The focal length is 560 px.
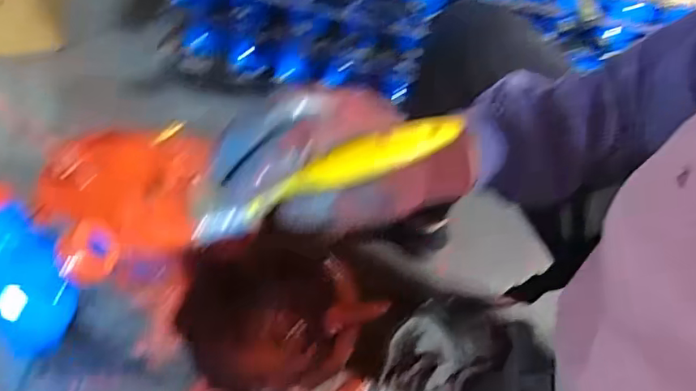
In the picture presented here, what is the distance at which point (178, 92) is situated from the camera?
1.10m

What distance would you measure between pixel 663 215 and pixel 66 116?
1089mm

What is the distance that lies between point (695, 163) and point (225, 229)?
0.801 ft

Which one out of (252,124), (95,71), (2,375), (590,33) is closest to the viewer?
(2,375)

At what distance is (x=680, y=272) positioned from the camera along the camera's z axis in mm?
279

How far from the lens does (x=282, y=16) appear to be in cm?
85.7

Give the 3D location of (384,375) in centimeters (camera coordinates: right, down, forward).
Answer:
(5.1, 25.1, 78.3)

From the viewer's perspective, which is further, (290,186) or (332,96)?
(332,96)

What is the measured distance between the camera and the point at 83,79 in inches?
41.94

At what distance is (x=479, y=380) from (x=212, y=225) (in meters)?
0.62

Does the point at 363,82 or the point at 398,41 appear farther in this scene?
the point at 363,82

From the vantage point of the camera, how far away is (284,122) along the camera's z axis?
0.933ft

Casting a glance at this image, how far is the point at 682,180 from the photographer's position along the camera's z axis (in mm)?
294

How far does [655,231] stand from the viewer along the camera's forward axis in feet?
0.99

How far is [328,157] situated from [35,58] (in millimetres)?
996

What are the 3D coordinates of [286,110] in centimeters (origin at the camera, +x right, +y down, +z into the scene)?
(-3.2, -4.4, 29.0)

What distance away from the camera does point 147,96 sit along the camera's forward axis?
111.2 centimetres

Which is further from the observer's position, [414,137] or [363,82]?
[363,82]

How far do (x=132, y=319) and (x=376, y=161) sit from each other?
0.15m

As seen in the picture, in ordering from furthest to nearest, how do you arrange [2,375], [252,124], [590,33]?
[590,33] → [252,124] → [2,375]

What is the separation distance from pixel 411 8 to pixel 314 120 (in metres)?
0.51

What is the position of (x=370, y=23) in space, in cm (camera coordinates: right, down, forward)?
(3.3, -25.3, 82.3)

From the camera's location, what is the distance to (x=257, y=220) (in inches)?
11.08
